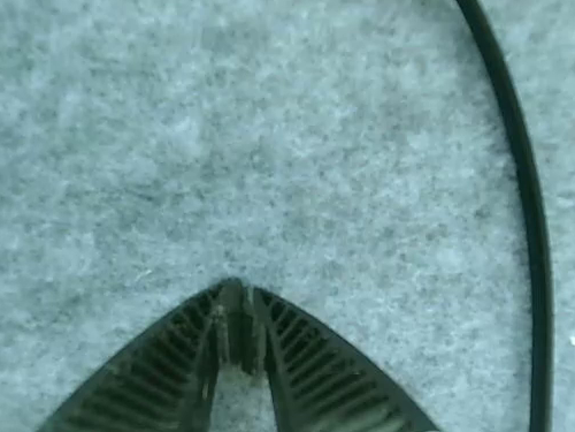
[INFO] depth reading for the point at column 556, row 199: 116 mm
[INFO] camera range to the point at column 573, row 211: 117 mm
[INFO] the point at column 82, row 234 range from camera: 113 mm
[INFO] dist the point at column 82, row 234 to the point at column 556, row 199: 105 mm
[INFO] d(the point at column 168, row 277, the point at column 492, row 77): 82 mm
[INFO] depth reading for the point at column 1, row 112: 107 mm
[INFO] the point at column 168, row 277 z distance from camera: 115 mm
